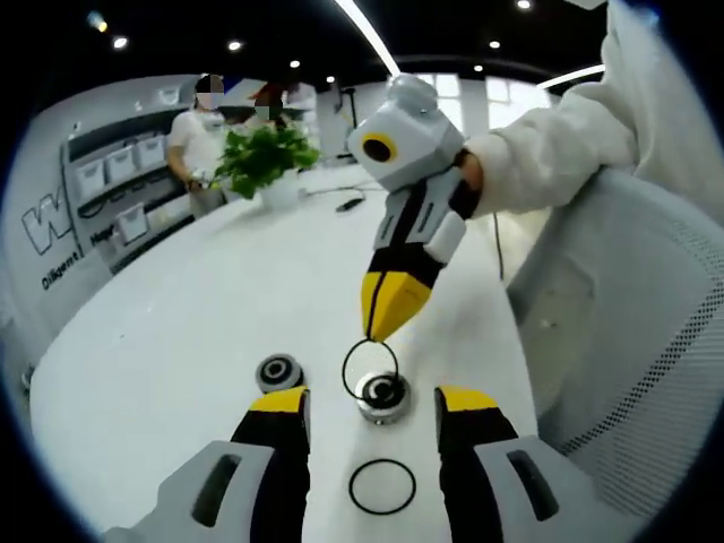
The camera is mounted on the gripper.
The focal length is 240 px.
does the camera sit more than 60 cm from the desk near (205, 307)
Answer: no
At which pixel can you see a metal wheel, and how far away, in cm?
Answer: (384, 394), 15.9 cm
